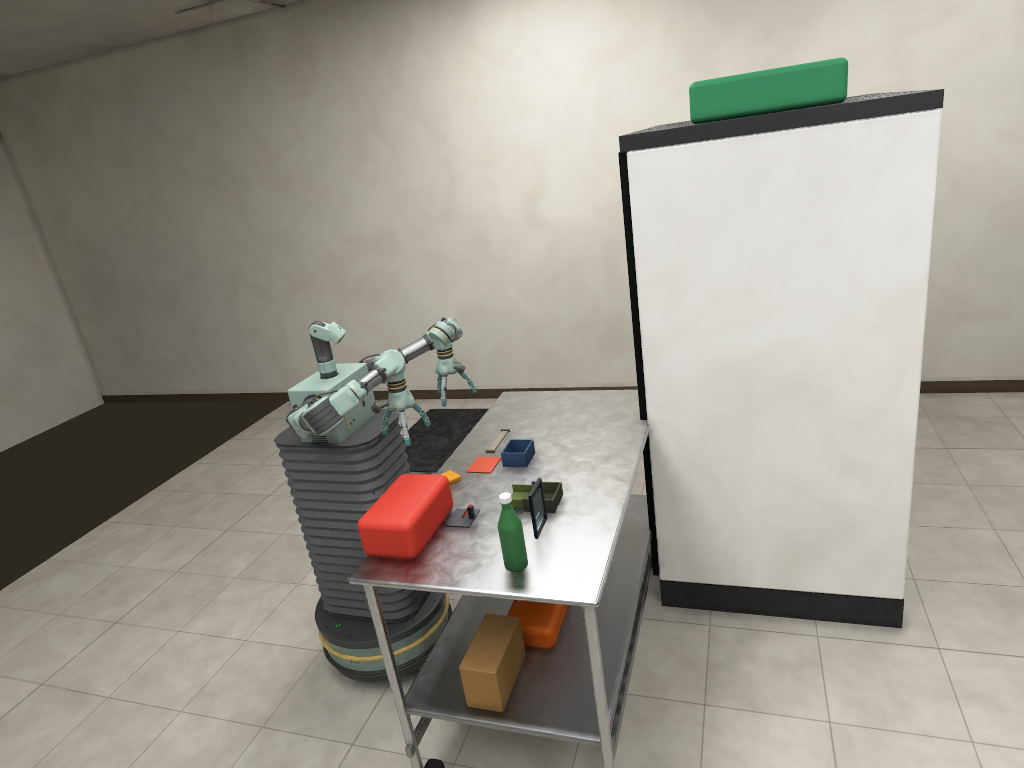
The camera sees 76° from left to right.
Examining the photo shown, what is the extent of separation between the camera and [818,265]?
212.6 cm

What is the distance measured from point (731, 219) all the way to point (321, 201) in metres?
3.86

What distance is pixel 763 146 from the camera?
2047 mm

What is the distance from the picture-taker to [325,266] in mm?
5397

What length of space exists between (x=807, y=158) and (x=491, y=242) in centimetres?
306.7

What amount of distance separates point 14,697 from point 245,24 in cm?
445.7

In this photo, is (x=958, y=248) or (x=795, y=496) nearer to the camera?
(x=795, y=496)

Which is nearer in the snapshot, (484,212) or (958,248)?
(958,248)

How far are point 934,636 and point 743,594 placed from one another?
67.7 centimetres

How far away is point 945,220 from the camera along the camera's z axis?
155.43 inches

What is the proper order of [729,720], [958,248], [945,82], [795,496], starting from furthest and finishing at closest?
1. [958,248]
2. [945,82]
3. [795,496]
4. [729,720]

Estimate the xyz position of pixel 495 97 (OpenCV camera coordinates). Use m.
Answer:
(-0.112, -1.946, 4.481)

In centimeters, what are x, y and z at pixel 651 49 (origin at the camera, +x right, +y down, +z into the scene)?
(86.4, -207.2, 408.6)

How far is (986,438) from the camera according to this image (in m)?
3.70

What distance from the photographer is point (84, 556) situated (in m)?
3.92

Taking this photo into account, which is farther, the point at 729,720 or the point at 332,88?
the point at 332,88

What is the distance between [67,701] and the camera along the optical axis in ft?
9.16

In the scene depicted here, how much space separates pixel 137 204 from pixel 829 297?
18.859 ft

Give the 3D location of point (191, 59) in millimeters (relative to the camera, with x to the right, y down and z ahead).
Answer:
(-2463, -2494, 5069)

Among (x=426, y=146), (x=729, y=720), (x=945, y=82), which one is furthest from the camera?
(x=426, y=146)

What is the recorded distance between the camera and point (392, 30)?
14.842 ft

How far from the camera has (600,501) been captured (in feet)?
6.71

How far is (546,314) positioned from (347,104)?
2.11 m
